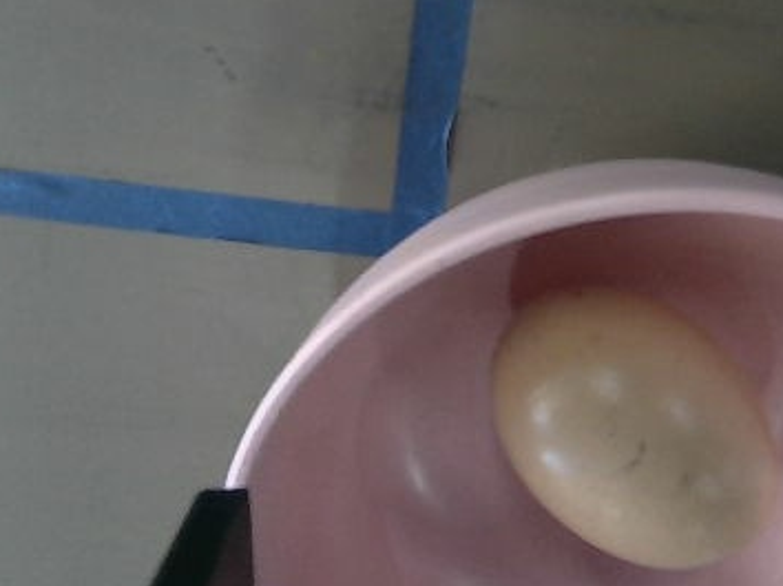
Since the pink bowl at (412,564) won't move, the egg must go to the left in the image to meet it.
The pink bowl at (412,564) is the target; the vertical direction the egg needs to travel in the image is down.
